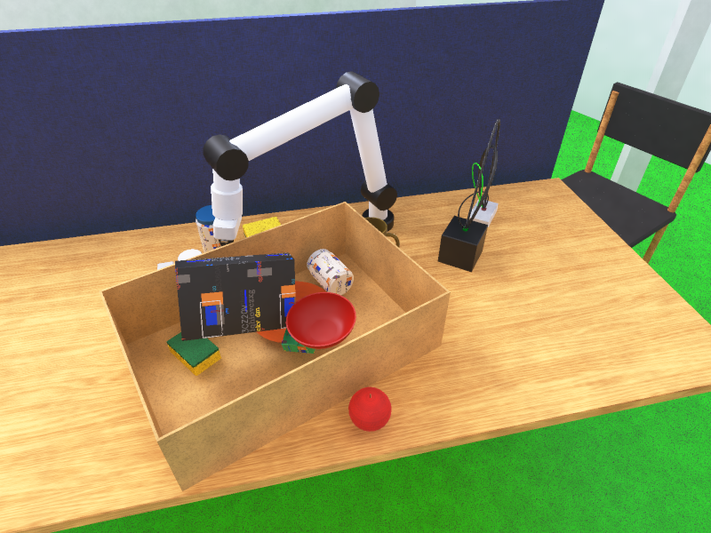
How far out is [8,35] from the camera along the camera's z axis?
1115mm

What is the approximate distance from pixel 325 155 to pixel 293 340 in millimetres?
660

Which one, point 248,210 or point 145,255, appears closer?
point 145,255

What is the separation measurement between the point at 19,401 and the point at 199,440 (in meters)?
0.471

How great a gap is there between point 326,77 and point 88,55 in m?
0.585

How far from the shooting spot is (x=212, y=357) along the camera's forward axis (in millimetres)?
1058

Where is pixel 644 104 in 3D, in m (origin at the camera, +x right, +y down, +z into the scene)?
(1.110, -0.622, 1.879)

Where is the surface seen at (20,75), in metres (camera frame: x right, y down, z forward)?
(-0.802, -0.457, 1.173)

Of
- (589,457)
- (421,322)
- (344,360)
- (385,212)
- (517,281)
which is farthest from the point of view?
(589,457)

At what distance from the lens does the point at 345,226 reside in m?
1.297

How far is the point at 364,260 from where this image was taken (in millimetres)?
1275

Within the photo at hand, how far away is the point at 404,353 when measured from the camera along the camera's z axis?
1038mm

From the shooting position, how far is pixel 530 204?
1.548m

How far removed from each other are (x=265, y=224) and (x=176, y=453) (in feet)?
2.468

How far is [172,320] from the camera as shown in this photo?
1.149m

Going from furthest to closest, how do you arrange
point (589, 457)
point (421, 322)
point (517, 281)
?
point (589, 457) → point (517, 281) → point (421, 322)

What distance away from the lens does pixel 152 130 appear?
1.324 metres

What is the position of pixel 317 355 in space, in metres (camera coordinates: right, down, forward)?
(-0.084, 0.199, 1.089)

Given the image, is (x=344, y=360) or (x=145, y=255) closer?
(x=344, y=360)

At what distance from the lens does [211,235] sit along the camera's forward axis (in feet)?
4.201

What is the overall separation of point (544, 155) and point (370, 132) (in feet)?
2.486

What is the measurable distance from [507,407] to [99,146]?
1.217 metres

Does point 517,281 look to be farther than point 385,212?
No
